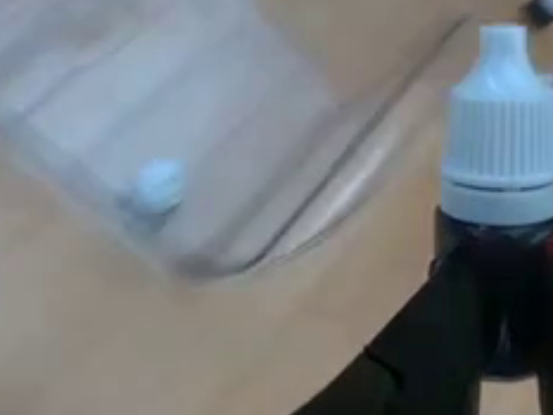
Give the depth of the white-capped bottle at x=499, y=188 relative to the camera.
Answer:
99 millimeters
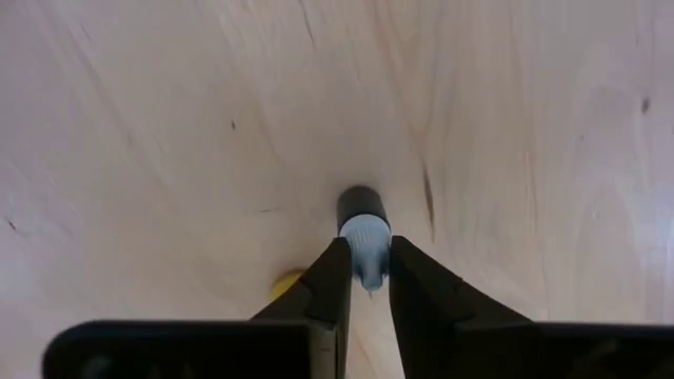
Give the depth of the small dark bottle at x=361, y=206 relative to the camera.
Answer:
119 millimeters
